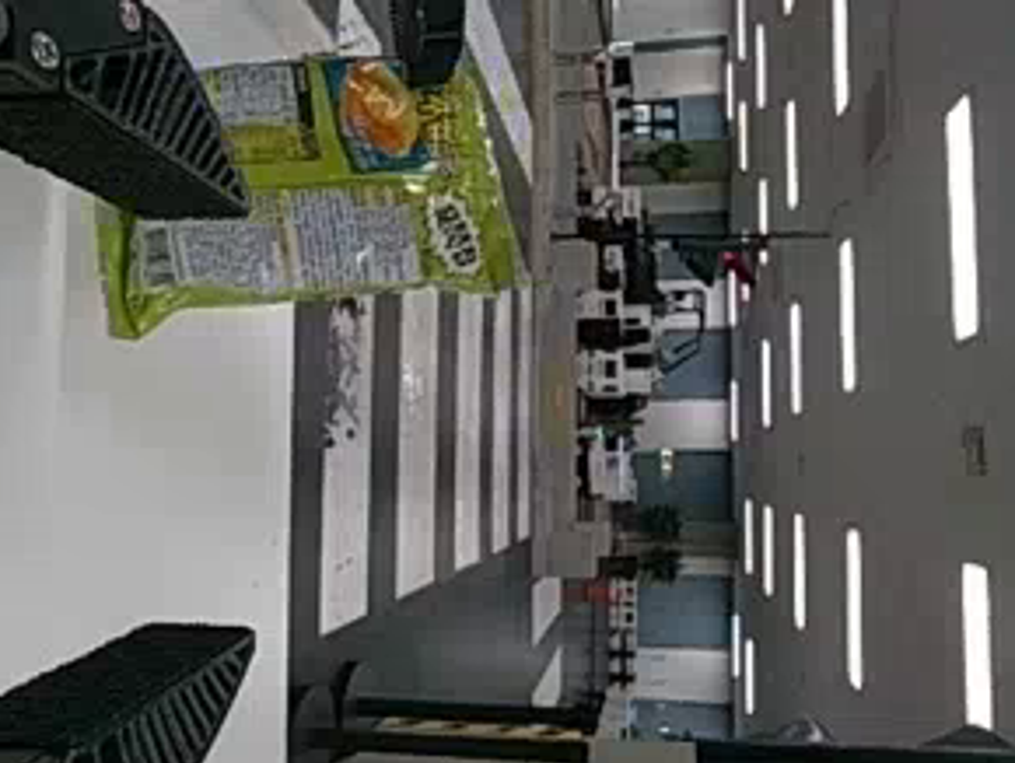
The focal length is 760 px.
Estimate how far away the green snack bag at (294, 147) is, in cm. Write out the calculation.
True size ≈ 13.3 cm
Edge pixels: (284, 63), (314, 299)
Size in pixels = sqrt((314 - 284)^2 + (299 - 63)^2) = 238 px
Depth = focal length * true size / size in pixels = 760 * 13.3 / 238 = 42.5 cm
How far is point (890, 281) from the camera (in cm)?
523.4
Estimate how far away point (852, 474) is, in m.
6.29
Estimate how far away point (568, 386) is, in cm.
773.1
